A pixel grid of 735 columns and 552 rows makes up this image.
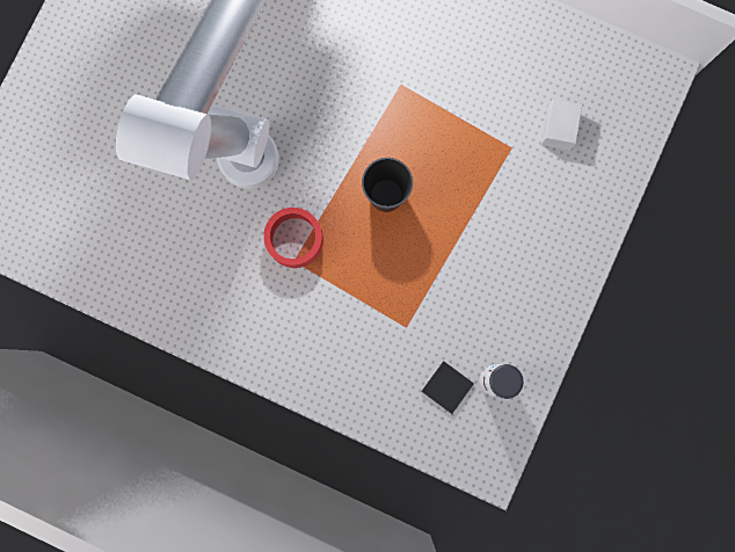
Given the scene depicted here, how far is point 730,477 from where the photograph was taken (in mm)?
2283

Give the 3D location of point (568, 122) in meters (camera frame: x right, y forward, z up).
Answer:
(0.338, 1.494, 0.258)

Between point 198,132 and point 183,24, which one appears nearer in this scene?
point 198,132

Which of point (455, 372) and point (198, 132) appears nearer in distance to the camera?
point (198, 132)

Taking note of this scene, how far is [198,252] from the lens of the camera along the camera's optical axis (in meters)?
1.52

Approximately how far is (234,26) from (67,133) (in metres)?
0.59

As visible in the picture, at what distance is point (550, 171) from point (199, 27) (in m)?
0.70

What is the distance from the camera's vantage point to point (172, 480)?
1.54 meters

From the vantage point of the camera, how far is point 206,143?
3.458 ft

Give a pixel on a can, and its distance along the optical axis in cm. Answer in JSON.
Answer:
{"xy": [501, 380], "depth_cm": 136.3}

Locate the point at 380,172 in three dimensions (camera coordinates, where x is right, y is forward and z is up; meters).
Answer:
(0.022, 1.484, 0.173)

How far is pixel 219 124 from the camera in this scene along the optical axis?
1.18 metres

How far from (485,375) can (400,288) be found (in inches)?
8.24

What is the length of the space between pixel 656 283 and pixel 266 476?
1128 mm

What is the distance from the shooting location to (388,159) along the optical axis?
142.9 centimetres

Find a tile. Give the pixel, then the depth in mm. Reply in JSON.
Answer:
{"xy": [448, 387], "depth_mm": 1487}

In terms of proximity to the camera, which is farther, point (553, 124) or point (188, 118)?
point (553, 124)

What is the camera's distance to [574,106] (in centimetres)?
149.6

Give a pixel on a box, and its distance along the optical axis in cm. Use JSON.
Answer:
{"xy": [561, 124], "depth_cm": 149.3}

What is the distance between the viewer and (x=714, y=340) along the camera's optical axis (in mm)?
2320
